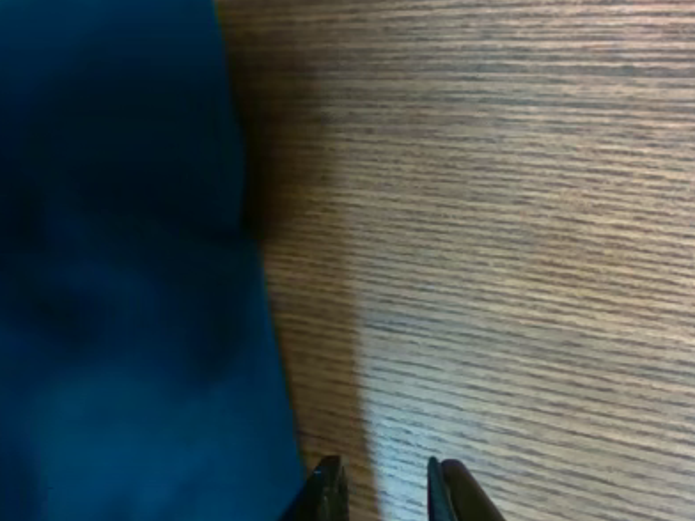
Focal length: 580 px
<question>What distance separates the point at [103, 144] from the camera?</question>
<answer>I'd estimate 0.134 meters.</answer>
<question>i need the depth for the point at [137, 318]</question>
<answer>Roughly 0.149 meters from the viewpoint.</answer>
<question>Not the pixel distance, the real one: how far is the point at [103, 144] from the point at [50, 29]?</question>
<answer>Best guess: 0.025 meters.</answer>
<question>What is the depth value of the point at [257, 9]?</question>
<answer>That's 0.146 meters.</answer>
